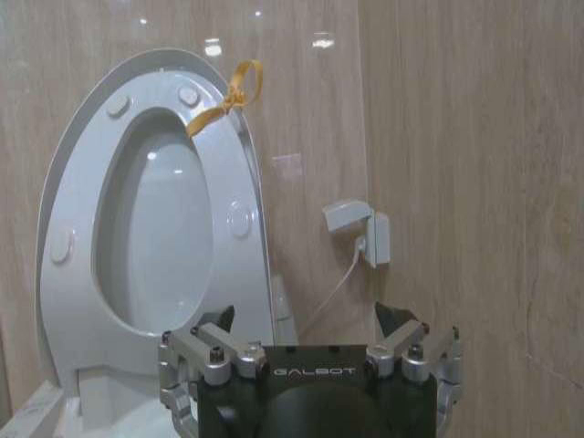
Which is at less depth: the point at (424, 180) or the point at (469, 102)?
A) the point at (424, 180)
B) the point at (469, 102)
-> B)
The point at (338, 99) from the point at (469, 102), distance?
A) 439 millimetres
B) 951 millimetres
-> A)
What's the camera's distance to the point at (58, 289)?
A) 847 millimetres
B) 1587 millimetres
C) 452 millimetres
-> C)
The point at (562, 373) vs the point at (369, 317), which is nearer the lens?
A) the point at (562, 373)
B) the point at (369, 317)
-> A)
